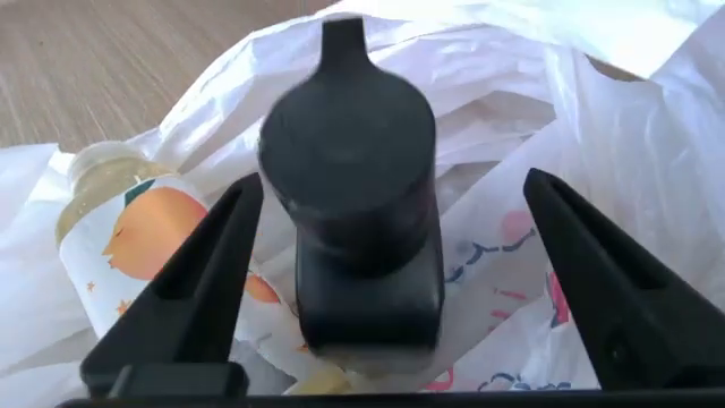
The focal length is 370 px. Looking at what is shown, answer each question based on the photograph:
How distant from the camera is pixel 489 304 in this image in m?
0.171

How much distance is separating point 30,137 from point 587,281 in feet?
1.180

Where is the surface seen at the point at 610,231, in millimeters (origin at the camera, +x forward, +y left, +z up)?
(89, -60, -7)

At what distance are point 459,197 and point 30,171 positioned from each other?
0.670 feet

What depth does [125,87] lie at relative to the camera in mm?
289

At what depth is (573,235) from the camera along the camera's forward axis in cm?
9.4

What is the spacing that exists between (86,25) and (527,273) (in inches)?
16.53

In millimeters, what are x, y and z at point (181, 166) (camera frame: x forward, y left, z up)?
(186, 91, 18)

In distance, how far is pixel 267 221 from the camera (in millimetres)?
195

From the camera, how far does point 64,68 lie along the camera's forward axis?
310 millimetres

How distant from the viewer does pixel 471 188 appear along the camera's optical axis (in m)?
0.195

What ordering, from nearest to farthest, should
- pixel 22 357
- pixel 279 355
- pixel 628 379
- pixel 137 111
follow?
1. pixel 628 379
2. pixel 279 355
3. pixel 22 357
4. pixel 137 111

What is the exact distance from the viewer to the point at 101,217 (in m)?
0.151

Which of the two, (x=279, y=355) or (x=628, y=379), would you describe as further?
(x=279, y=355)

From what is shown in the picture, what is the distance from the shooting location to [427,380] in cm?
15.8

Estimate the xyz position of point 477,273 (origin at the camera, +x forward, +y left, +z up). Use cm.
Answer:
(17.9, -5.6, -3.5)

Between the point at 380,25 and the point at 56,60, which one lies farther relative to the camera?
the point at 56,60

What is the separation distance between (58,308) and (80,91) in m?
0.196

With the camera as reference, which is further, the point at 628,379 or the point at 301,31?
the point at 301,31

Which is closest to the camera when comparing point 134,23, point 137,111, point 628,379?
point 628,379

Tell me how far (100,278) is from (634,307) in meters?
0.166

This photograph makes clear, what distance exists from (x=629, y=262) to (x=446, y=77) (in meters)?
0.116

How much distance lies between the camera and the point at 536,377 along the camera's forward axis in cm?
14.5
